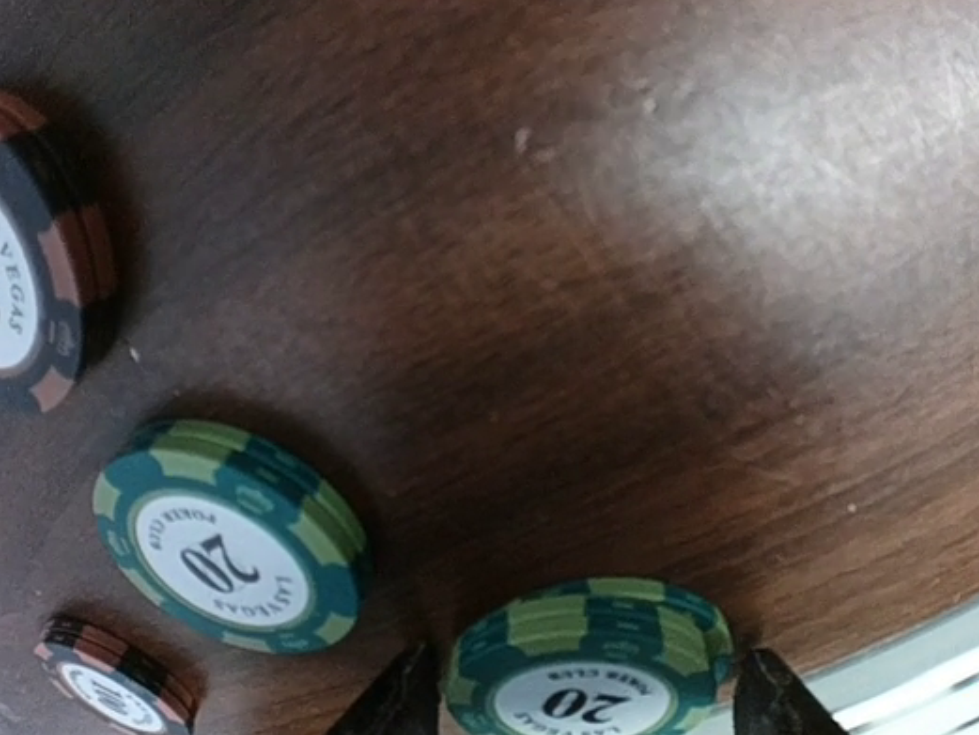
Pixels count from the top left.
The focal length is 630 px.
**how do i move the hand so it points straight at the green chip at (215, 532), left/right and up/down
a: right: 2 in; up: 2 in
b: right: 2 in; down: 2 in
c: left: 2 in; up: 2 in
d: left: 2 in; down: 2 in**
c

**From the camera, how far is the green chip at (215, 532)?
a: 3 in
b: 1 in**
a

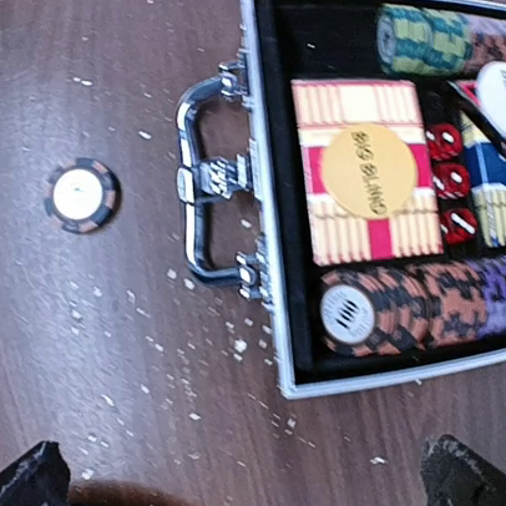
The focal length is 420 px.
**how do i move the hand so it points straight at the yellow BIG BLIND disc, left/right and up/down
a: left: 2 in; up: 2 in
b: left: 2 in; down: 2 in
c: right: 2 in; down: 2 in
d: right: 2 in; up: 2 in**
d

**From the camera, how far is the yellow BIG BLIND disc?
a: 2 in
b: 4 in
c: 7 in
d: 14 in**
c

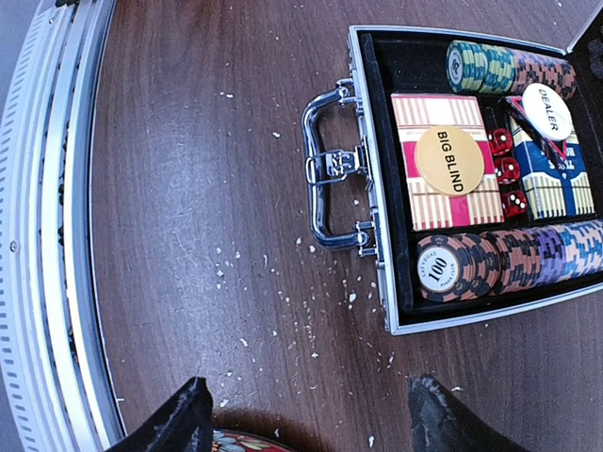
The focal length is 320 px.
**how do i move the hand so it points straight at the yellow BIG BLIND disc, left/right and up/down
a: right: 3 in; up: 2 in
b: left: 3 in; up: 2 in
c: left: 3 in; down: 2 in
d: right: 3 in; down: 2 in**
a

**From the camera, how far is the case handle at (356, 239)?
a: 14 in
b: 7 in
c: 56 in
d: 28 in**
b

